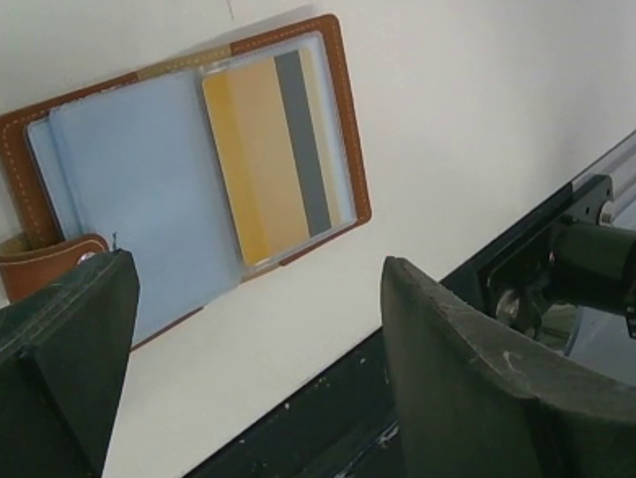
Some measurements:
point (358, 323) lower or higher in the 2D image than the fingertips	lower
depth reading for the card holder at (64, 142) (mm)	220
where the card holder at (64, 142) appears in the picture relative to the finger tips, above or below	above
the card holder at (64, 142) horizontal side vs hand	left
